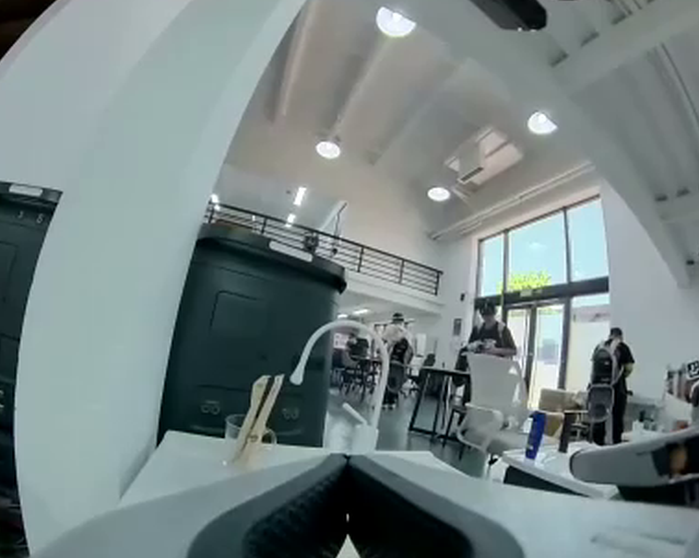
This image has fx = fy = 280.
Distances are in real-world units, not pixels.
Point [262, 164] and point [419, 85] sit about 3.57 meters from each other.
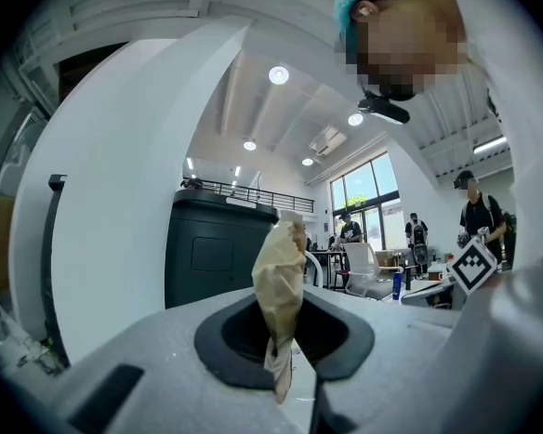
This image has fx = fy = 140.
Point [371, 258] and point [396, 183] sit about 4.25 meters from each other.
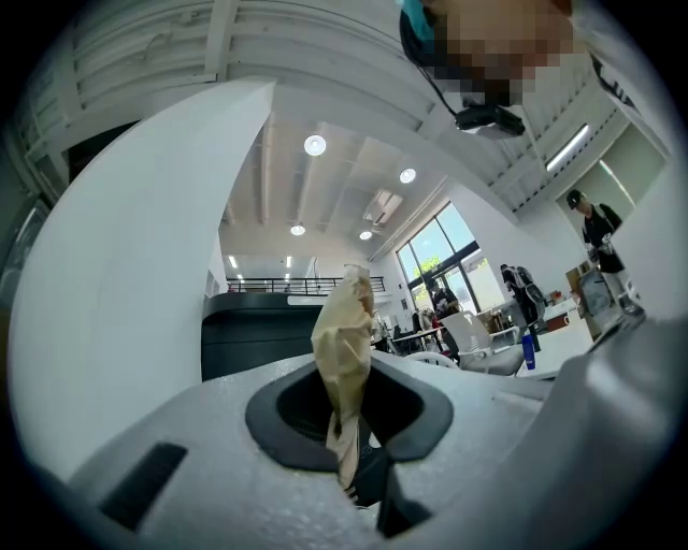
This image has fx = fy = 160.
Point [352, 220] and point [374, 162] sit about 2.50 meters from each other.
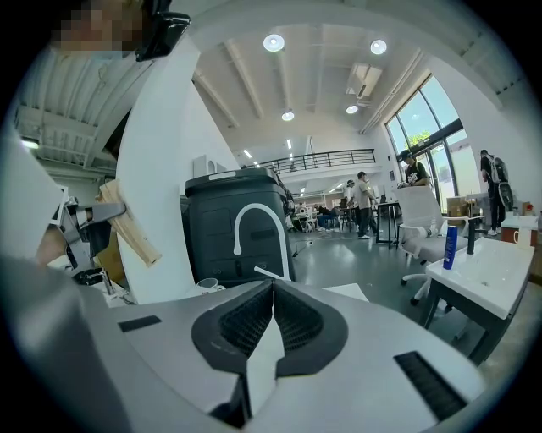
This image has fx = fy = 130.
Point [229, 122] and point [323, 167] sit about 4.80 meters from each other.
